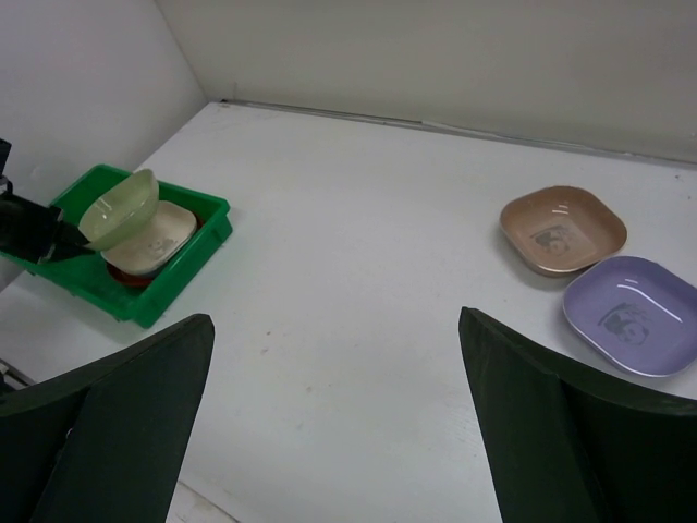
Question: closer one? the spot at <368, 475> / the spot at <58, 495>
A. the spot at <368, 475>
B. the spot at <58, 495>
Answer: B. the spot at <58, 495>

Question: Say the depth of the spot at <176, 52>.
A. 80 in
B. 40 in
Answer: B. 40 in

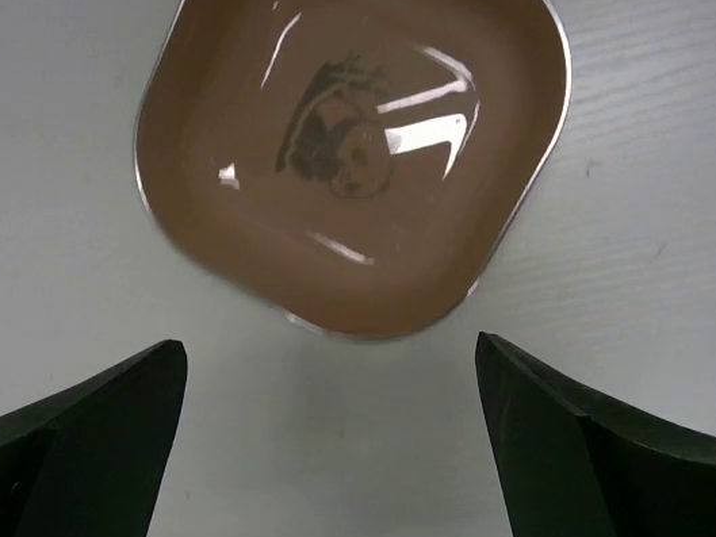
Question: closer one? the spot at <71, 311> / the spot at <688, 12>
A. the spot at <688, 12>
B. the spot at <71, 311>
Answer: A. the spot at <688, 12>

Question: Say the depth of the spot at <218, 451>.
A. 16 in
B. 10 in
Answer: B. 10 in

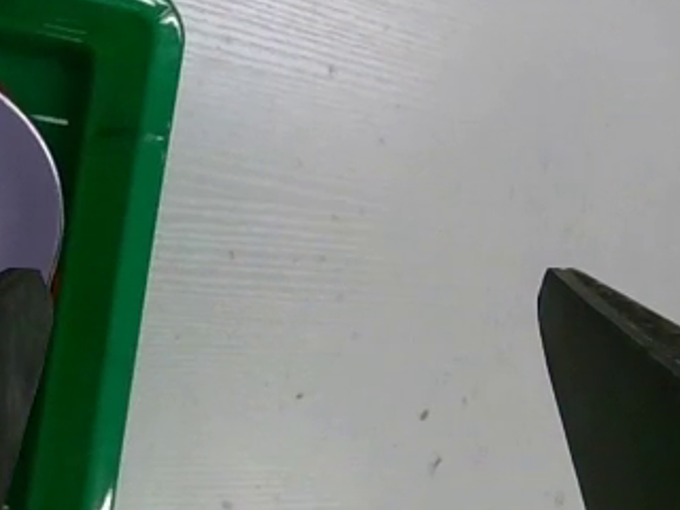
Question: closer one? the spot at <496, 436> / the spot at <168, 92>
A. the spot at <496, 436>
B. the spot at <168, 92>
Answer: B. the spot at <168, 92>

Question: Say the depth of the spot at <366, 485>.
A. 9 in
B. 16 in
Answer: B. 16 in

